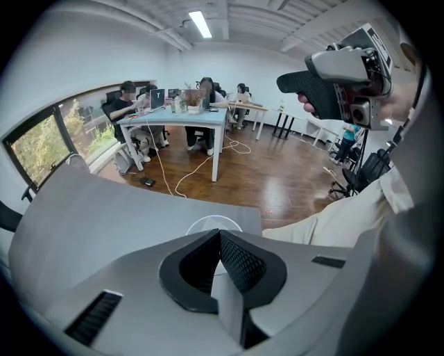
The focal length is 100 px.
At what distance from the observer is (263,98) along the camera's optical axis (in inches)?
117.72

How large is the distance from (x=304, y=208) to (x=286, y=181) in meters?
0.49

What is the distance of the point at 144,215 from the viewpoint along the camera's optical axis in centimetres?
20.7

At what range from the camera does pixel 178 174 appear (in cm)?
133.9

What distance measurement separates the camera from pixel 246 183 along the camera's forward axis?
1.37 meters

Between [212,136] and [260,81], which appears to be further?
[260,81]

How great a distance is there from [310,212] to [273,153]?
139.1 cm

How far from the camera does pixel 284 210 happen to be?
43.53 inches

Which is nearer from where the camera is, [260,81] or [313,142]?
[260,81]

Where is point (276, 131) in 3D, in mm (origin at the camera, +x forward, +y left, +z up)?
(3292, -2037, 1577)

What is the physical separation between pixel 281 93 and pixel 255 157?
309.2cm

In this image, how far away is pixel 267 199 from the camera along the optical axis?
3.963 feet

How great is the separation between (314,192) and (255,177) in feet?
3.50

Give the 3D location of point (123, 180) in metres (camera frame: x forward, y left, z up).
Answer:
(1.143, 1.311, -0.061)

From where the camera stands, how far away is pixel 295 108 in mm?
3027

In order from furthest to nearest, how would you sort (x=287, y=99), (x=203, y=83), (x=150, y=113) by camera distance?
(x=287, y=99)
(x=203, y=83)
(x=150, y=113)

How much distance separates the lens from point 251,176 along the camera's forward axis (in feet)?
4.84

